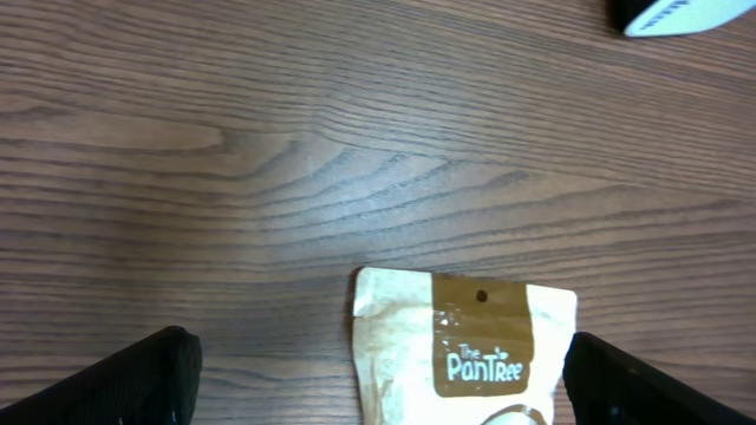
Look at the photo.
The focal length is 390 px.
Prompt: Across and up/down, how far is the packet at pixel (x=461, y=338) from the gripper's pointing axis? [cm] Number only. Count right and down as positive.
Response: +4.7, +8.5

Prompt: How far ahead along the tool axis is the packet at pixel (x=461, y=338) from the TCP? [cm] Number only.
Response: 9.1

